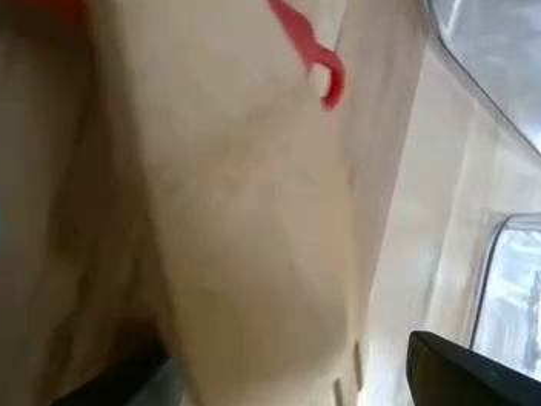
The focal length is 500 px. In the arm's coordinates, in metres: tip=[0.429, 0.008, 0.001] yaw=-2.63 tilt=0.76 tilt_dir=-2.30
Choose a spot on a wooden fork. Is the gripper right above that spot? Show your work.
Wooden fork: pixel (246, 280)
Spot straight below the gripper: (302, 348)
Error right in the picture ~ -0.030 m
Error up in the picture ~ 0.020 m
Picture right, in the arm's axes = (cos(yaw), sin(yaw)) = (cos(-2.63), sin(-2.63)) = (-0.872, -0.490)
Picture up, in the arm's axes = (-sin(yaw), cos(yaw)) = (0.490, -0.872)
Move = error right * picture right + error up * picture up = -0.030 * (-0.872, -0.490) + 0.020 * (0.490, -0.872) = (0.036, -0.003) m
New position = tip + move = (0.429, 0.008) + (0.036, -0.003) = (0.465, 0.005) m
Length of the move = sqrt(0.036**2 + (-0.003)**2) = 0.036 m
Lined up (within 0.02 m)? 0.036 >= 0.02, so no
